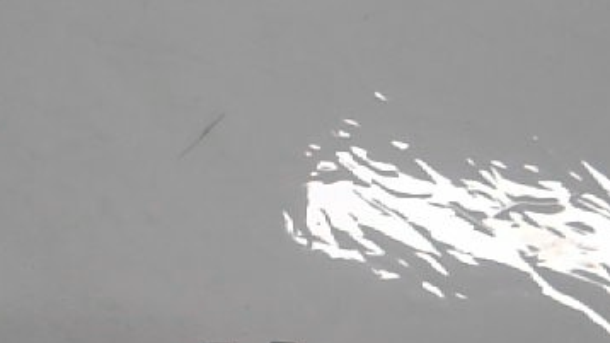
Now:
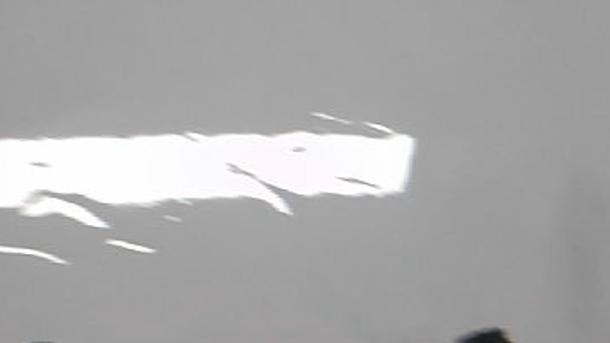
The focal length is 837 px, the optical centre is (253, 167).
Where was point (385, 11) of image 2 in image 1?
out of view
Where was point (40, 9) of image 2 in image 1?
out of view
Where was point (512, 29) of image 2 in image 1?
out of view
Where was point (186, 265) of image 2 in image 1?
out of view
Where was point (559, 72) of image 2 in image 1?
out of view
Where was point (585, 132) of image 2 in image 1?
out of view
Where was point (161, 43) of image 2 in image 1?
out of view
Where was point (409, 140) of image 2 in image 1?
out of view
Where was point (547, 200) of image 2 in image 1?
out of view
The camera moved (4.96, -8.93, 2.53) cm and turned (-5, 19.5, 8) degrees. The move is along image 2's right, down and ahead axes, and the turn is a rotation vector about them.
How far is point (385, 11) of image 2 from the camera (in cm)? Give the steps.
Same point in image 1: out of view, so can't triangulate
Depth ≈ 28.7 cm
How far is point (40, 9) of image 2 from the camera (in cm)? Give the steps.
Same point in image 1: out of view, so can't triangulate
Depth ≈ 25.0 cm
